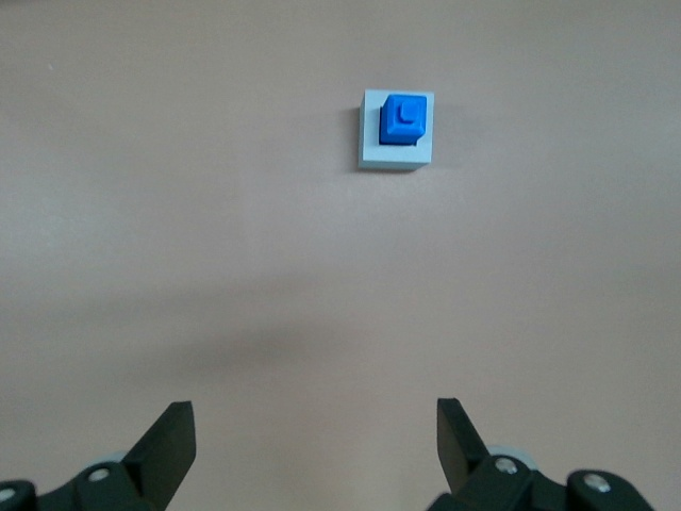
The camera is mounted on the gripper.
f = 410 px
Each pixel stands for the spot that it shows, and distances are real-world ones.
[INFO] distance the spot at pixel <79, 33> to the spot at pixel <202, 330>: 46.0 centimeters.
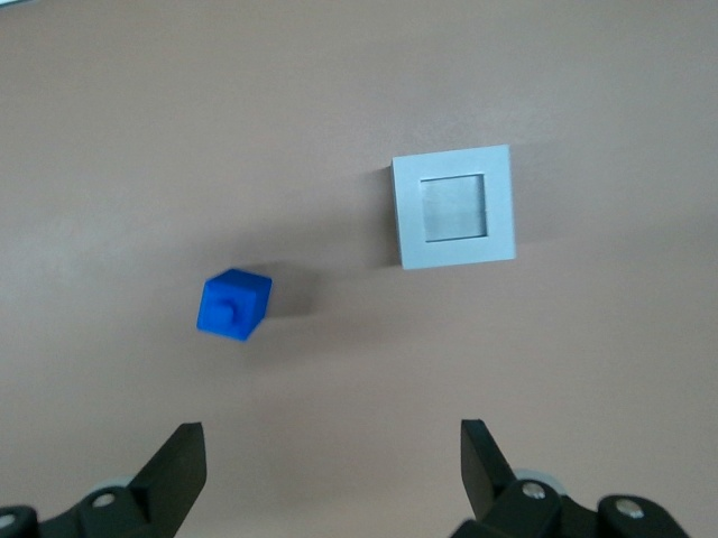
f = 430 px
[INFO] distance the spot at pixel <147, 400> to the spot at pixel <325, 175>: 30.8 centimeters.
